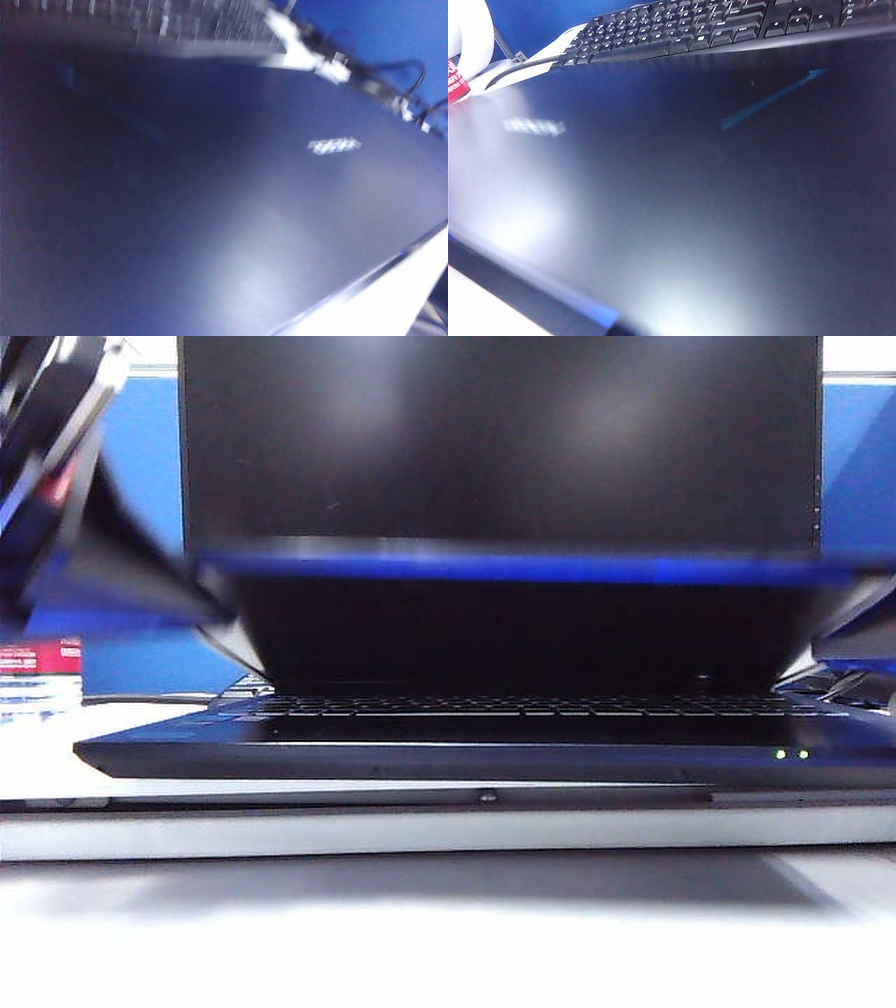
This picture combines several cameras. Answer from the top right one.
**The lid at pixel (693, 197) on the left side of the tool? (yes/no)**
No.

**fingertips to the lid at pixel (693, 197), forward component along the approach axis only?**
0.068 meters from the fingertips.

